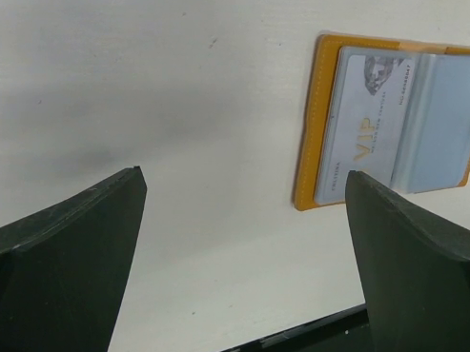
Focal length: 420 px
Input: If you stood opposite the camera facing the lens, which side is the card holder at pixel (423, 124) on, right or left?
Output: Left
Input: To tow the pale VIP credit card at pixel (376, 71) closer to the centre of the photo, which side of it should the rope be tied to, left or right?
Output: Left
